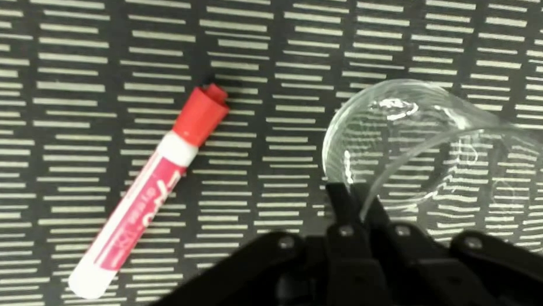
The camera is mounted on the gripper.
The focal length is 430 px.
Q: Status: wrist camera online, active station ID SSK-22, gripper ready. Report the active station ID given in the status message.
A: SSK-22
Q: The spot @ (x=3, y=146) from the marker @ (x=149, y=193), distance in mm? Roughly is fine.
A: 68
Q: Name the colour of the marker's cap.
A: Red
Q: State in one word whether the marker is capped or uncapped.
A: Capped
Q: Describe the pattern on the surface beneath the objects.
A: It has rows of short, light-coloured dashes on a dark background.
